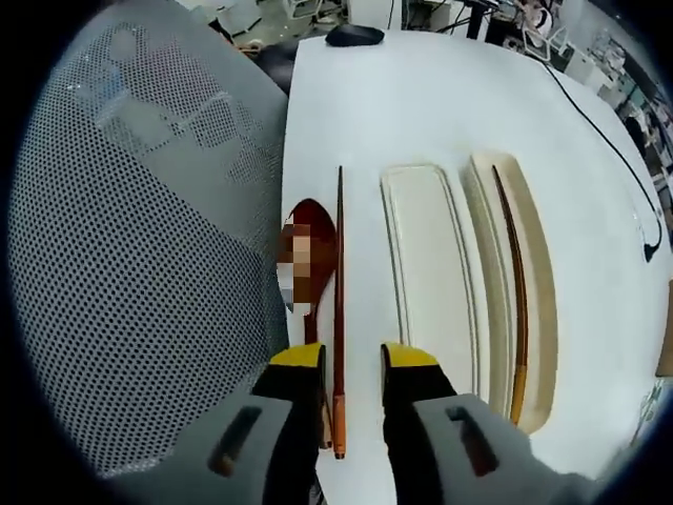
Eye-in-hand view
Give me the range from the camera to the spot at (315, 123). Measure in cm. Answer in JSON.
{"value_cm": 20.3}
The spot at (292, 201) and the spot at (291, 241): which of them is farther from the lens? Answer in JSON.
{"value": "spot at (292, 201)"}
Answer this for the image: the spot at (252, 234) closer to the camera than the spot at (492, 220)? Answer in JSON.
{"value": false}
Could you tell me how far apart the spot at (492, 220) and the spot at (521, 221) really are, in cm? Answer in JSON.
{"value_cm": 3.0}
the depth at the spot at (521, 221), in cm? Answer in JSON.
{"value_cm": 14.0}
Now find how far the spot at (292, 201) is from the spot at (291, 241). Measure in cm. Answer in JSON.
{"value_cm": 4.8}
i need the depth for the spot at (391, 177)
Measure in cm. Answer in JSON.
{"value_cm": 17.4}
